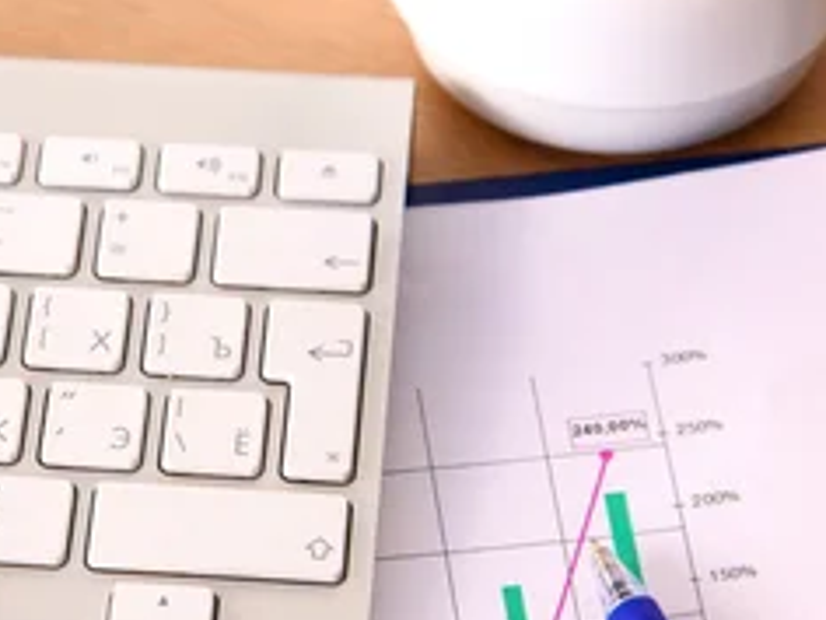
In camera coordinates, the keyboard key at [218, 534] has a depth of 53.8 cm.
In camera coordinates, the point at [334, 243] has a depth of 56.2 cm.
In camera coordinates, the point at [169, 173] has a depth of 57.2 cm.
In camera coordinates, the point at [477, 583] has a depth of 53.9 cm.
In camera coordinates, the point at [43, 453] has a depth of 54.7 cm.
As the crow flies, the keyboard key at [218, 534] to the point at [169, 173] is 6.5 cm.
